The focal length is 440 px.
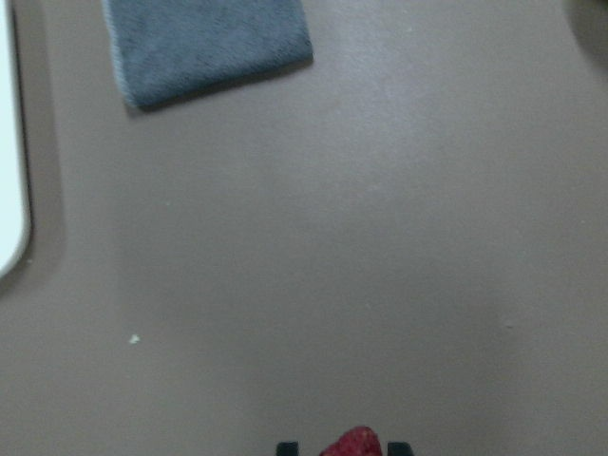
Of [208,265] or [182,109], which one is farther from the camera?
[182,109]

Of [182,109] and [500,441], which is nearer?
[500,441]

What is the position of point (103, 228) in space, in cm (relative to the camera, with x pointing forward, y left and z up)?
(30.5, 14.0, -0.1)

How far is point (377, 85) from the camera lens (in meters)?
0.300

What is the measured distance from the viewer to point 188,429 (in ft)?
0.885

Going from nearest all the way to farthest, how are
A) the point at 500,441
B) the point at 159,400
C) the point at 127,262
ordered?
the point at 500,441 < the point at 159,400 < the point at 127,262

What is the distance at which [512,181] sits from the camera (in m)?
0.273

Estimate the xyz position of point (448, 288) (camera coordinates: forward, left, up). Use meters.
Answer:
(0.264, -0.086, -0.037)

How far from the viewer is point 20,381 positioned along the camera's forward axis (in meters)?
0.293

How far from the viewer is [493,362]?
0.252m

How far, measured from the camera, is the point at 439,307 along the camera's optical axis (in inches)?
10.35

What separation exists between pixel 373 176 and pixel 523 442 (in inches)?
6.90

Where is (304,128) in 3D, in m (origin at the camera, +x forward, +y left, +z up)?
(0.300, 0.000, 0.067)

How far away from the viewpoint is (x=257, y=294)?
0.923 ft

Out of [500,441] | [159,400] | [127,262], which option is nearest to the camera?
[500,441]

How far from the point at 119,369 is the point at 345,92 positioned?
0.237 m

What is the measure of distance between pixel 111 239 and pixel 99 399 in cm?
10.4

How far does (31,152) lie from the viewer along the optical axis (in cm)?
32.1

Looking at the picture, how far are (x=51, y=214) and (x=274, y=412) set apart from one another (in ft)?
0.681

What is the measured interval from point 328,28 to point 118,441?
308 mm

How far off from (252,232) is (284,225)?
2.2cm

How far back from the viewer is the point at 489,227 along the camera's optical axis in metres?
0.269

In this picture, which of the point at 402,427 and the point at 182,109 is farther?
the point at 182,109
